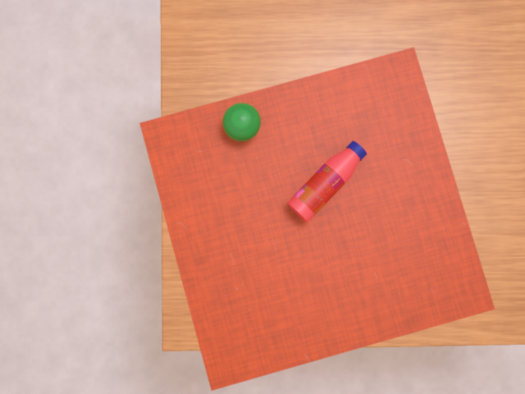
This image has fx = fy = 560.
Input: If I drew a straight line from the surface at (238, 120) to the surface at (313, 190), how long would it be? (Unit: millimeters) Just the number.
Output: 148
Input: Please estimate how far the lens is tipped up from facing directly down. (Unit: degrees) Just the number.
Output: 4
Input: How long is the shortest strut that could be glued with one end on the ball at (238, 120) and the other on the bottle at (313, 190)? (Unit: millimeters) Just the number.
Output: 102
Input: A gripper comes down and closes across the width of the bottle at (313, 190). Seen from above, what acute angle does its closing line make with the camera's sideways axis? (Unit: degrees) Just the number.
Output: 44
